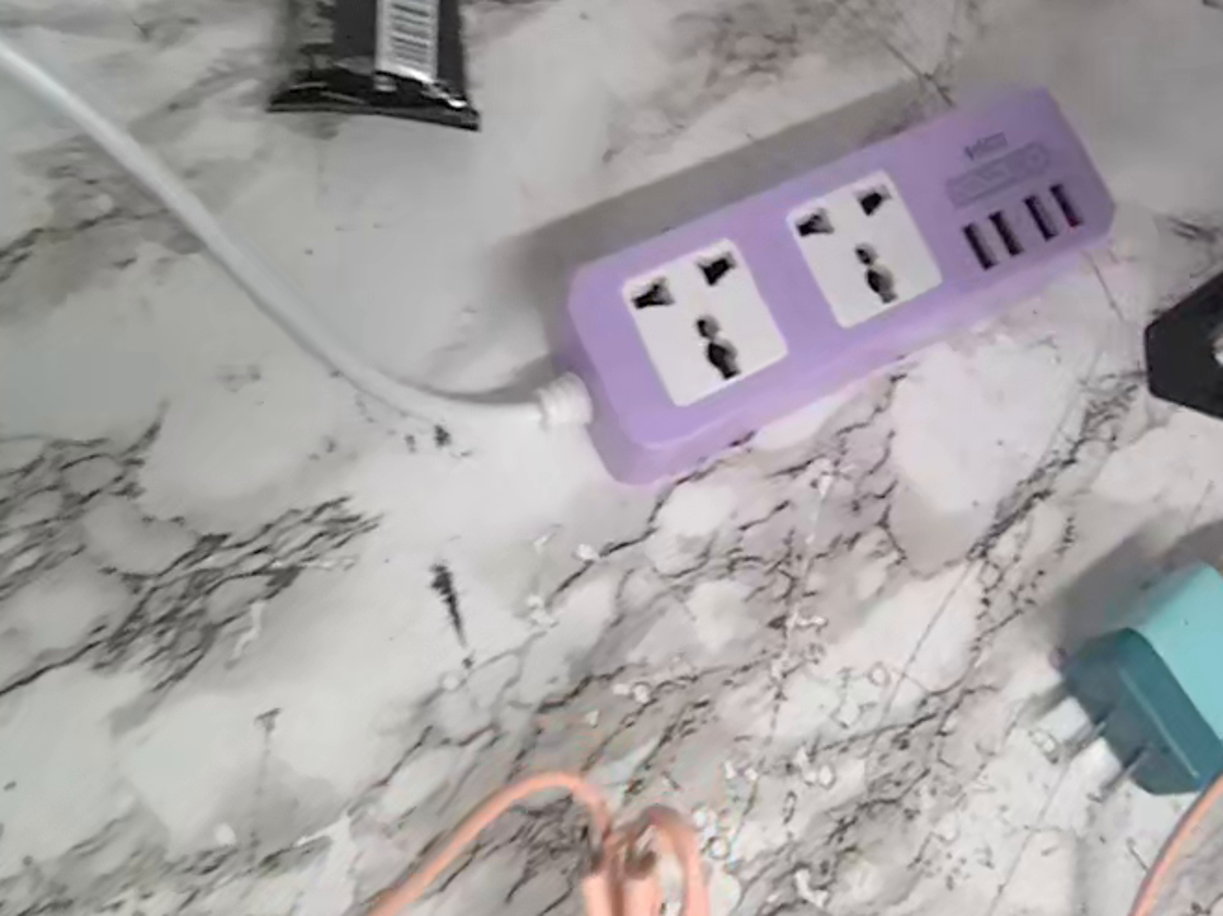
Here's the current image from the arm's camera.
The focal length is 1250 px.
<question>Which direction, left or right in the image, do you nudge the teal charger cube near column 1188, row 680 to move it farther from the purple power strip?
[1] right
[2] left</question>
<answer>[1] right</answer>
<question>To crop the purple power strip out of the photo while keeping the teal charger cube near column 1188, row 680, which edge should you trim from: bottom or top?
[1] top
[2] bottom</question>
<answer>[1] top</answer>
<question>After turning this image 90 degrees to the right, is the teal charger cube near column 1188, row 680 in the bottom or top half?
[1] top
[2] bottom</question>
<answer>[2] bottom</answer>
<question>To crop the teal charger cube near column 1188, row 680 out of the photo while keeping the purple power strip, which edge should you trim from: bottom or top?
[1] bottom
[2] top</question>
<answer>[1] bottom</answer>
